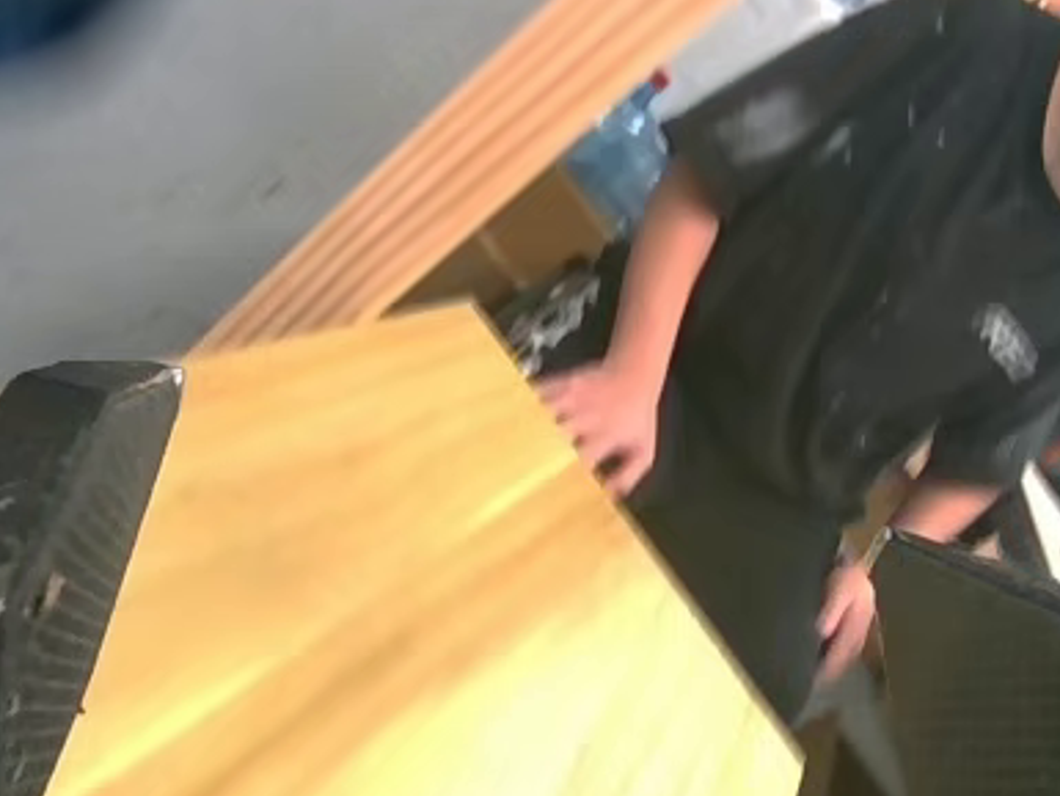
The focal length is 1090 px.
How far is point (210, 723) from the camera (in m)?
0.286
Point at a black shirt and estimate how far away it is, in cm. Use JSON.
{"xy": [898, 285], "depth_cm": 92.6}
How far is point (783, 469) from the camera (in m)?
0.985
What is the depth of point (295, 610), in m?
0.339
